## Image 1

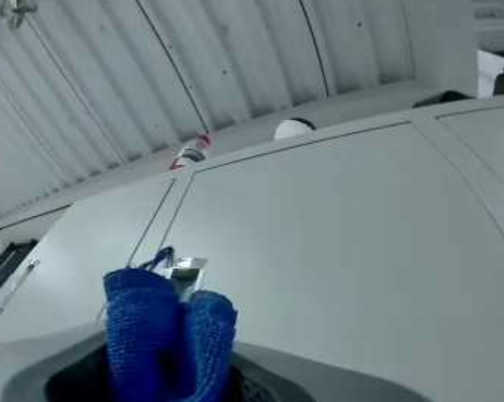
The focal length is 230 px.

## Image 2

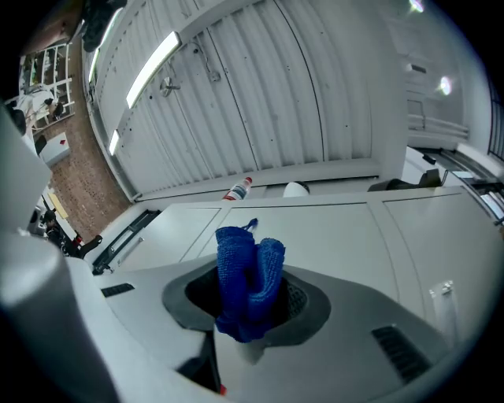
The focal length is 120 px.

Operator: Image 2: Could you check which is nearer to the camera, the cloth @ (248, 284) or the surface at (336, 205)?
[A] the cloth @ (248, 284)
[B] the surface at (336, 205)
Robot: [A]
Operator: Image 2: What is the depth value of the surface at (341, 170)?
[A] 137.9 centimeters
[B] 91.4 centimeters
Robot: [B]
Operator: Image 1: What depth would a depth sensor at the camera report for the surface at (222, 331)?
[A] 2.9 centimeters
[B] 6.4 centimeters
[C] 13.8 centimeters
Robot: [B]
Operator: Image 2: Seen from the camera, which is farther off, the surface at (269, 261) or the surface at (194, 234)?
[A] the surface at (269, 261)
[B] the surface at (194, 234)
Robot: [B]
